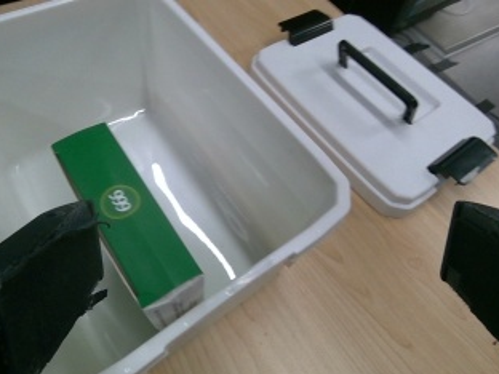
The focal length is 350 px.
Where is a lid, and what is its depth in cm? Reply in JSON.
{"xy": [386, 115], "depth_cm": 35.7}
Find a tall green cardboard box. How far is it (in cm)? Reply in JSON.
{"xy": [159, 269], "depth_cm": 13.8}
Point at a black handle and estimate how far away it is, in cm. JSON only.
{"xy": [347, 51], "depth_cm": 35.0}
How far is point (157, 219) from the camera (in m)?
0.148
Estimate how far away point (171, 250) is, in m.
0.142
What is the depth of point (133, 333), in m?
0.256
